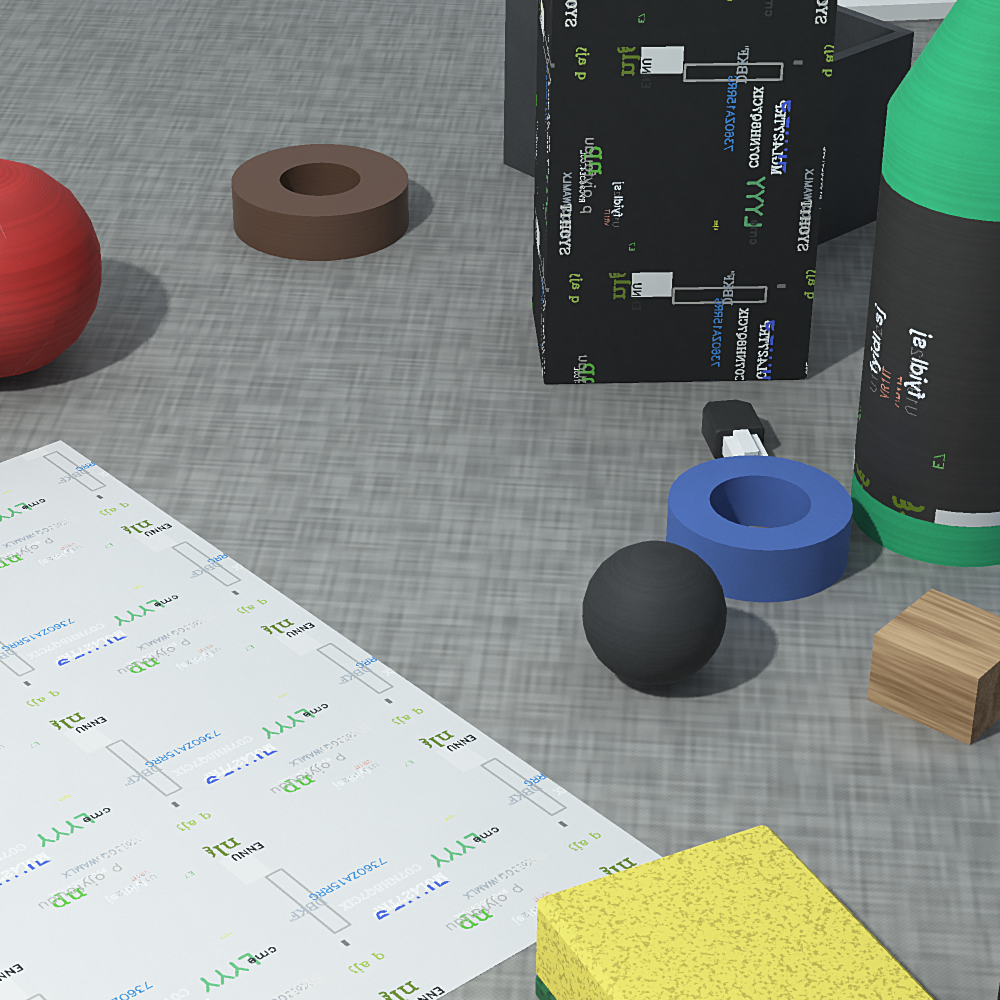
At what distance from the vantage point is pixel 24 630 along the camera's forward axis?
78.0 centimetres

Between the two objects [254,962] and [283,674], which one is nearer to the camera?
[254,962]

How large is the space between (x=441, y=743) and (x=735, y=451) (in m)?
0.18

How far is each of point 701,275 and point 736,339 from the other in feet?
0.10

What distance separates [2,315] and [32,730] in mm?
192

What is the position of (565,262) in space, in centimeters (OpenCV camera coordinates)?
(2.3, -8.2, 89.1)

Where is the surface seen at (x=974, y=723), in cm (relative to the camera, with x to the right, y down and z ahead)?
(13.5, 6.3, 73.2)

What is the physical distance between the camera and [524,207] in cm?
104.5

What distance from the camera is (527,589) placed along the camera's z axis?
803 millimetres

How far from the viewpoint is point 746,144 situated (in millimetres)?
873

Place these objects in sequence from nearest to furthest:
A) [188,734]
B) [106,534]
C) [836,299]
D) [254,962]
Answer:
[254,962], [188,734], [106,534], [836,299]

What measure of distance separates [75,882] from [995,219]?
324mm

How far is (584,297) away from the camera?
0.90 meters

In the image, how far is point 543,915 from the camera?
24.65 inches

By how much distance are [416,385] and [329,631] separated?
0.518 ft

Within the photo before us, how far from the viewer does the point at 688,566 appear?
74.1 cm

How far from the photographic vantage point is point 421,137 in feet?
3.63

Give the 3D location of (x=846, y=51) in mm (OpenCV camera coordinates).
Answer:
(133, -172, 987)

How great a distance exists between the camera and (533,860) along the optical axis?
2.260 feet

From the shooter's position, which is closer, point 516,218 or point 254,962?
point 254,962

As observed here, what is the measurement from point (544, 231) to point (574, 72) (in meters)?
0.07

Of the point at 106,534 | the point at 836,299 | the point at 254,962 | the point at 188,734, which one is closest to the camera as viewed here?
the point at 254,962

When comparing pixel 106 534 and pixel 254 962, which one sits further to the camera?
pixel 106 534
